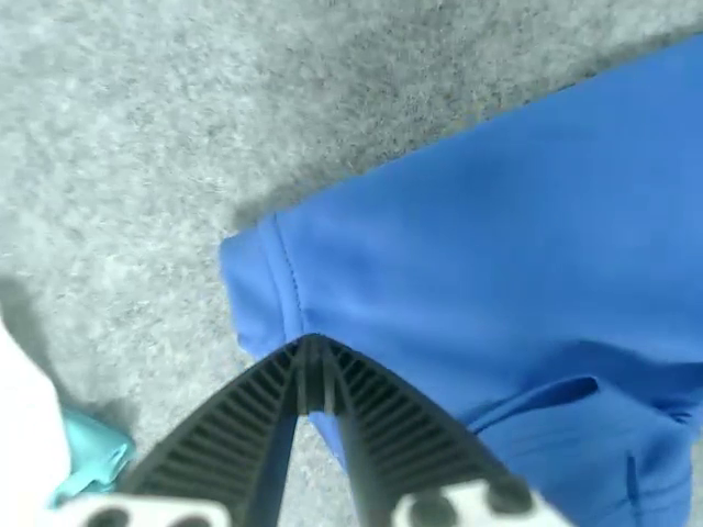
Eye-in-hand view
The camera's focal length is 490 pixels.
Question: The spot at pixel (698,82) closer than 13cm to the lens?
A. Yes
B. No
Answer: B.

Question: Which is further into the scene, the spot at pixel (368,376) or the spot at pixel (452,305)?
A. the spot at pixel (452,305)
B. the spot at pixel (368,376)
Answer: A.

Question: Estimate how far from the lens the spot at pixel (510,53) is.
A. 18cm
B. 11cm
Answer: A.

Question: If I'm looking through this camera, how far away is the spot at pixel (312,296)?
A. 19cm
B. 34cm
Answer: A.

